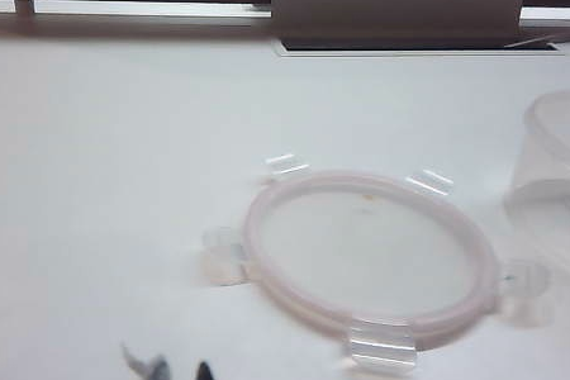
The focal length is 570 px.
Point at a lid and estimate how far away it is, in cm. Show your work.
Location: (359, 250)
Endpoints: (244, 237), (497, 271)
Size in the image = √((497 − 244)² + (271 − 237)²) = 255 px
True size ≈ 15.9 cm
Distance = focal length × true size ÷ size in the image = 570 × 15.9 ÷ 255 = 35.5 cm
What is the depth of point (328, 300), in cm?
32.8
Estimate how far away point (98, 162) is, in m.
0.448
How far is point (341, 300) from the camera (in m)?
0.329
